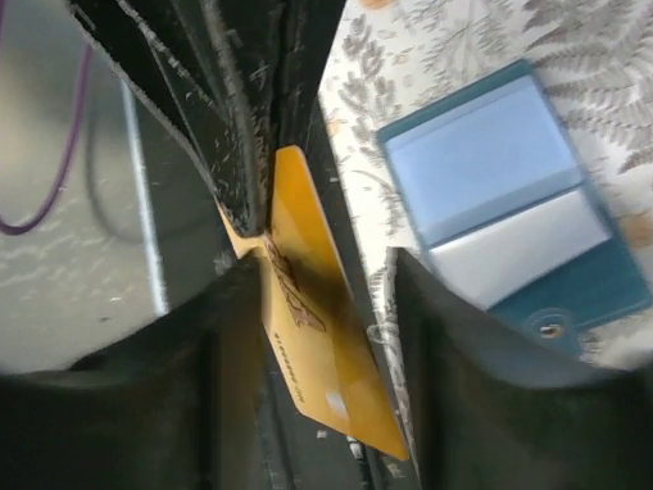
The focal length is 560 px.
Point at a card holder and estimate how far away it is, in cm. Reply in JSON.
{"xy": [524, 246], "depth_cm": 29.8}
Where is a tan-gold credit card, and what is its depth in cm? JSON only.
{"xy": [308, 311], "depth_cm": 14.8}
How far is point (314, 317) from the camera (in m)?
0.15
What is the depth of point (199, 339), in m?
0.09
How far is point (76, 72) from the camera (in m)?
0.48
